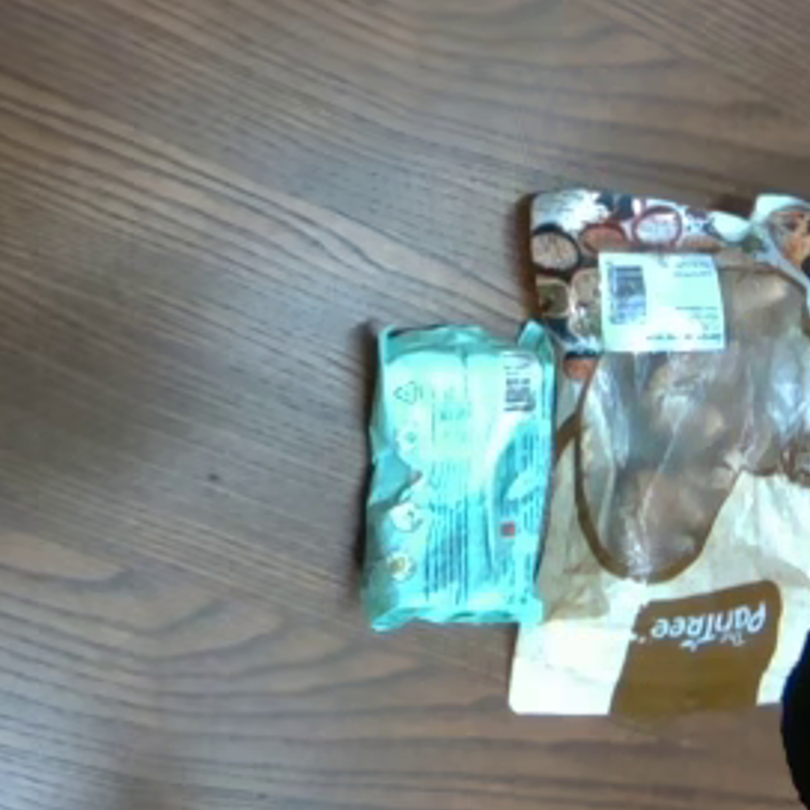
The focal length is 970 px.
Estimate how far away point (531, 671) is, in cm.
41.3
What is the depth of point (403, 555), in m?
0.374
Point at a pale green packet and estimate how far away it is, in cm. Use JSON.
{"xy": [466, 382], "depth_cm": 38.2}
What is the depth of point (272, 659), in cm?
39.8
